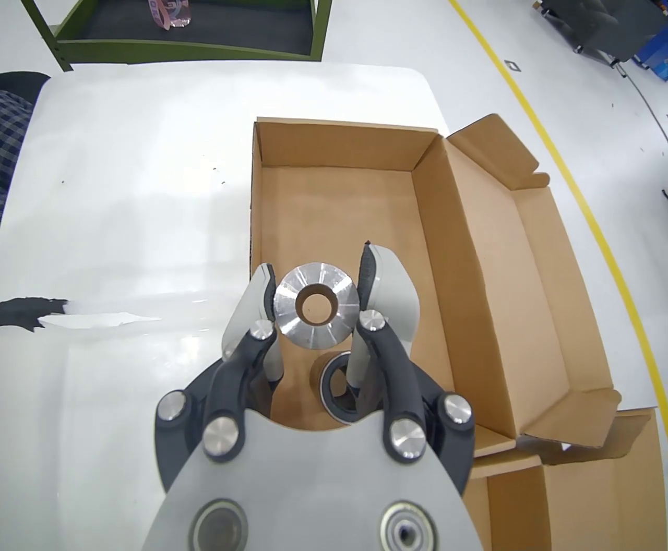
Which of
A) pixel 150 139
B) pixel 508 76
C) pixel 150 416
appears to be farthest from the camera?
pixel 508 76

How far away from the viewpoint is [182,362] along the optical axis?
23.4cm

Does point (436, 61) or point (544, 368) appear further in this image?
point (436, 61)

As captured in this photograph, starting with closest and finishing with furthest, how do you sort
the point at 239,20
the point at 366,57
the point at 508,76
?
the point at 239,20, the point at 366,57, the point at 508,76

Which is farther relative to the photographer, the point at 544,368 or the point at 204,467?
the point at 544,368

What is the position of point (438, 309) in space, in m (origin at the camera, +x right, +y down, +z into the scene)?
(0.128, 0.052, 0.284)

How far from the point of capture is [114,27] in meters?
0.598

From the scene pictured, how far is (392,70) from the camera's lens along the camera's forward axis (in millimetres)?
408

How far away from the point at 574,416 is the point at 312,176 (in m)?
0.381

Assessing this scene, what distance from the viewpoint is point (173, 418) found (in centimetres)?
6.6

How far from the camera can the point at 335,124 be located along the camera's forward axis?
10.37 inches

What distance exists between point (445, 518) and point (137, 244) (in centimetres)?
32.4

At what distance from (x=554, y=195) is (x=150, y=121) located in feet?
5.747

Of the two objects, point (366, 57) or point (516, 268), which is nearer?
point (516, 268)

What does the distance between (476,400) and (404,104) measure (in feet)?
1.364

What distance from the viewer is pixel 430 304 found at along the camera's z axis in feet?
0.934

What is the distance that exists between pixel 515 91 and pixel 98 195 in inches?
87.54

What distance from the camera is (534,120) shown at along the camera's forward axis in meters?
1.458

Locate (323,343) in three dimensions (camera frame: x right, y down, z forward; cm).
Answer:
(-0.2, 3.3, 10.3)

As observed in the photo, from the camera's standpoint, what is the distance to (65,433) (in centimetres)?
20.0

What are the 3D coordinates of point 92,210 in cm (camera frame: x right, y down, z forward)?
(-26.4, -6.1, 26.8)

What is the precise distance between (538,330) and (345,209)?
0.914 ft

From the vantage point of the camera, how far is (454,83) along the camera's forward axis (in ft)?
4.701
